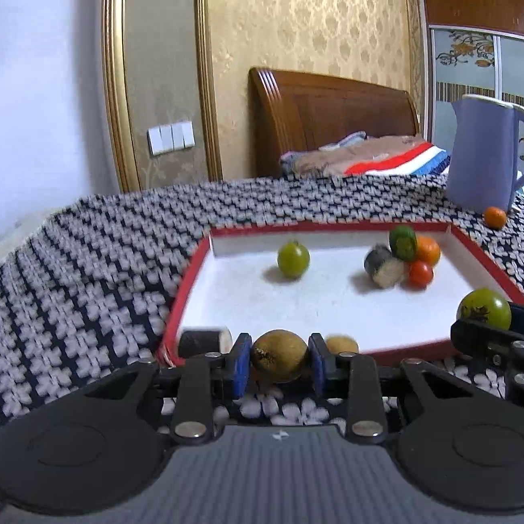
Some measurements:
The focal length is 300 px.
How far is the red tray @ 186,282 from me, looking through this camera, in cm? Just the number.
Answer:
27.1
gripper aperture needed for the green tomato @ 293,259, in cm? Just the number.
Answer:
3.6
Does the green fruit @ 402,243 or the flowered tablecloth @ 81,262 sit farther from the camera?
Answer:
flowered tablecloth
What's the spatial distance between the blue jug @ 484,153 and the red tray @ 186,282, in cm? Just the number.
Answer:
55.8
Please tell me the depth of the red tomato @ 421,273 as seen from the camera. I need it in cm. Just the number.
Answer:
28.6
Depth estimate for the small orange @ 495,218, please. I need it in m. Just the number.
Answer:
0.419
